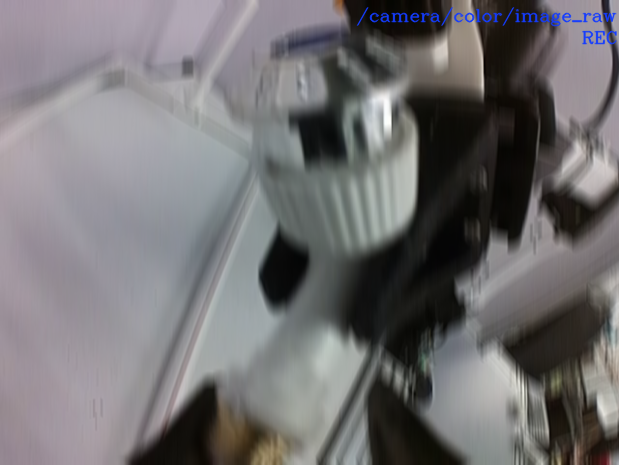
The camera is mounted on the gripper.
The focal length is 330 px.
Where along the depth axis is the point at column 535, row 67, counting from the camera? About 13.7 cm
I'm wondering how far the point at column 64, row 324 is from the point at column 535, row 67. About 45.9 cm
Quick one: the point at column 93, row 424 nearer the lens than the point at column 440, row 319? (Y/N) Y
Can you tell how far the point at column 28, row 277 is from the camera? About 28.3 cm
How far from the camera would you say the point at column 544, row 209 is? About 37.6 cm
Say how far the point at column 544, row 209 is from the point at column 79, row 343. About 60.5 cm
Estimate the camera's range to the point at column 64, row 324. About 28.5 cm
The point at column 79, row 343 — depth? About 28.4 cm
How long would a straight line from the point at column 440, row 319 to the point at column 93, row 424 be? About 53.3 cm
